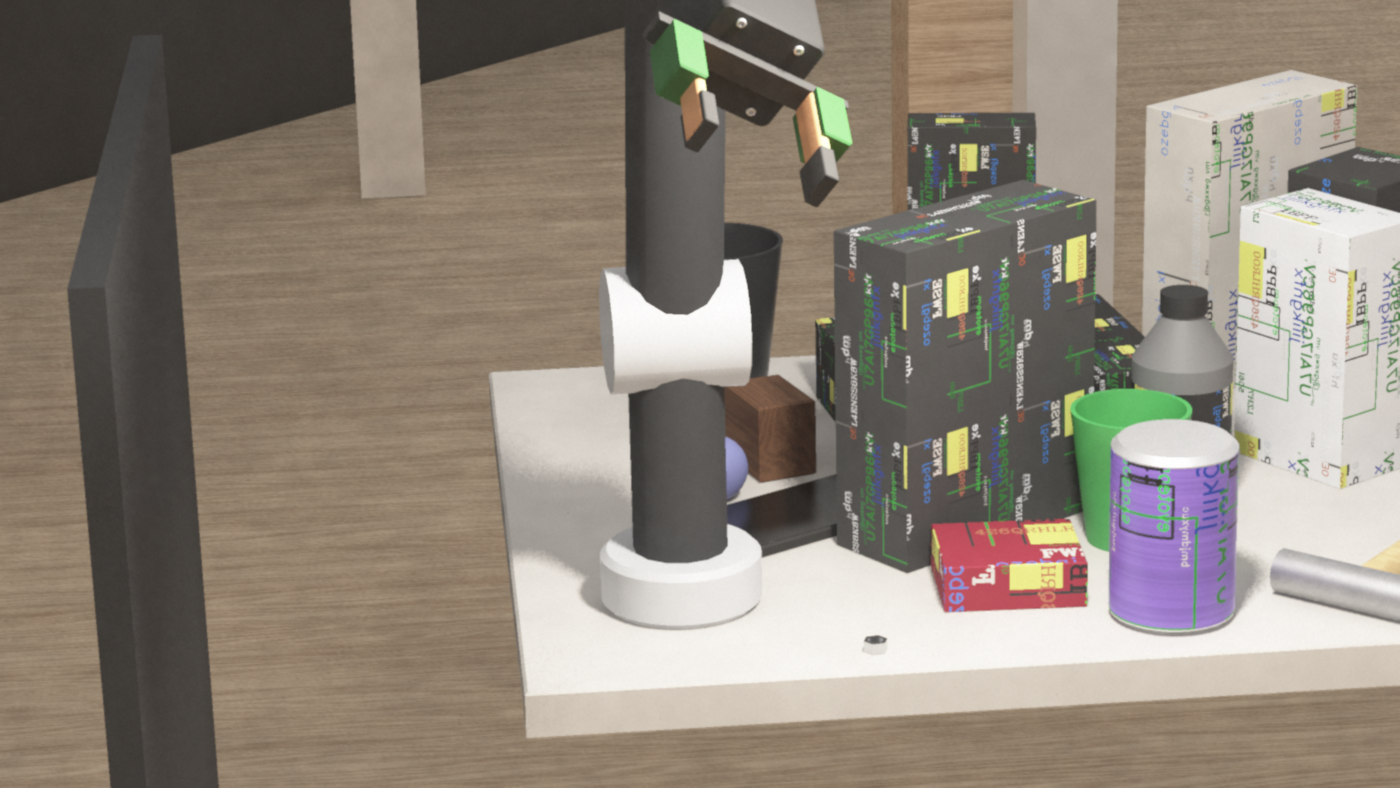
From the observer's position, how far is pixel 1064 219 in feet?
7.06

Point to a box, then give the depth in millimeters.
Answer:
(1319, 337), 2241 millimeters

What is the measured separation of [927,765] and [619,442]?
1.22 meters

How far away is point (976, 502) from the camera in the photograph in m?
2.16

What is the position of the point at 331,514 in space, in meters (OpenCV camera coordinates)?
(-0.443, 0.145, 4.216)

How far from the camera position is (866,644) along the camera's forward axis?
6.642ft

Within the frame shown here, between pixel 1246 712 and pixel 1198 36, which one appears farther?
pixel 1198 36

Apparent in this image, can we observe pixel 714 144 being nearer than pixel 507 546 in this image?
Yes

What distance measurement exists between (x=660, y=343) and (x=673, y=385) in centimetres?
3.2

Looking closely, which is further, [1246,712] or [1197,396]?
[1246,712]

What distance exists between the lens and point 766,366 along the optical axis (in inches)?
96.13

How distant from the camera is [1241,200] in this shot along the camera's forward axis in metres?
2.40

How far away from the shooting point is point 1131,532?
6.652ft

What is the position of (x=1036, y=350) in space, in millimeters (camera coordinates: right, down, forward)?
(208, -27, 2165)

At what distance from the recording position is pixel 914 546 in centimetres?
213.7

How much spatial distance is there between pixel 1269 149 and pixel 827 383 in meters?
0.34

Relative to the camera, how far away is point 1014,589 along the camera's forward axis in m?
2.08

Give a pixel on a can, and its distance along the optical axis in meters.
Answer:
[1173,526], 2.014 meters

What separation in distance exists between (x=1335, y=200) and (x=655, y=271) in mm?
521
